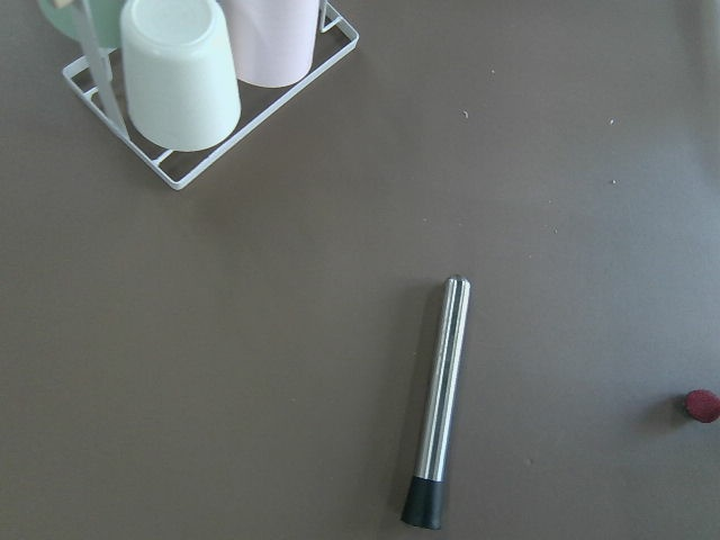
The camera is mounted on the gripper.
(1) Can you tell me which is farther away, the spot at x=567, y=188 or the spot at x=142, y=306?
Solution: spot at x=567, y=188
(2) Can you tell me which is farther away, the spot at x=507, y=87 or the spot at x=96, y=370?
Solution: spot at x=507, y=87
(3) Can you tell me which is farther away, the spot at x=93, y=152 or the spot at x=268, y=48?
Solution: spot at x=93, y=152
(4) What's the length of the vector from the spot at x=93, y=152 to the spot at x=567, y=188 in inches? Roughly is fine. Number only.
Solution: 18
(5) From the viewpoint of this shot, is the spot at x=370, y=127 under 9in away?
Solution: no
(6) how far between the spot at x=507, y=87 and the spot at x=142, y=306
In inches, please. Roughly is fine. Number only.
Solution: 16
